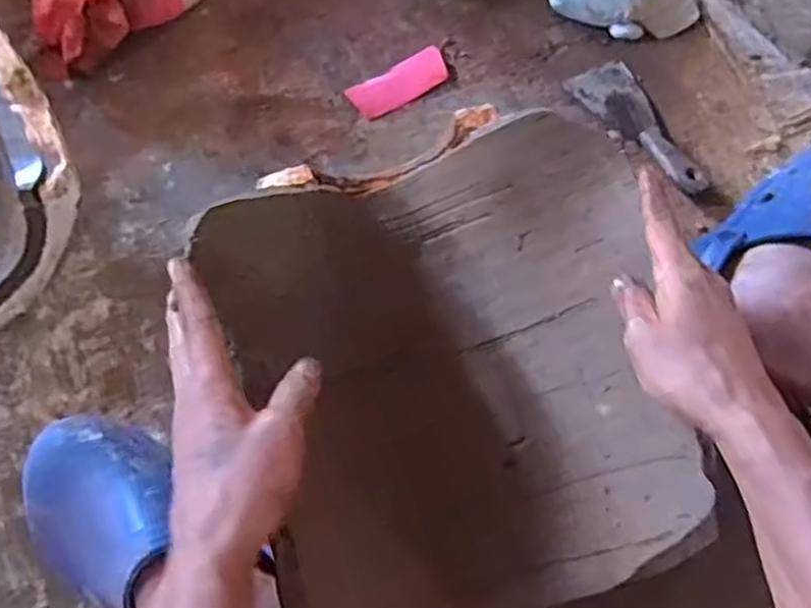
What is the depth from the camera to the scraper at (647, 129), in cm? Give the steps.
Opposite edges: (582, 73), (713, 188)
True size across the line of sight: about 17.6 cm
Size in pixels = sqrt((713 - 582)^2 + (188 - 73)^2) = 174 px
Focal length: about 730 px
Depth = focal length * true size / size in pixels = 730 * 17.6 / 174 = 73.8 cm
